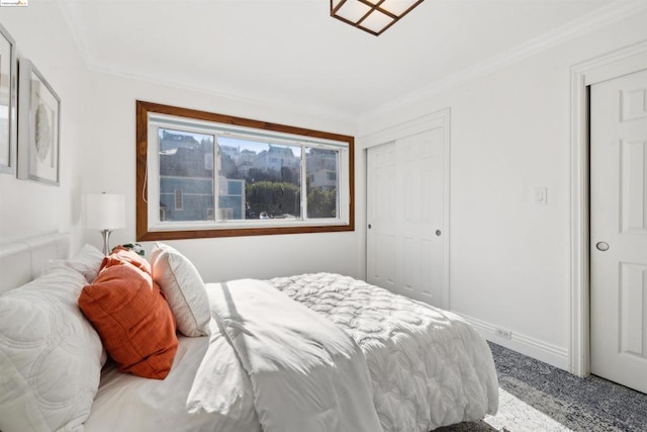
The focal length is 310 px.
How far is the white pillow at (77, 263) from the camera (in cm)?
146.6
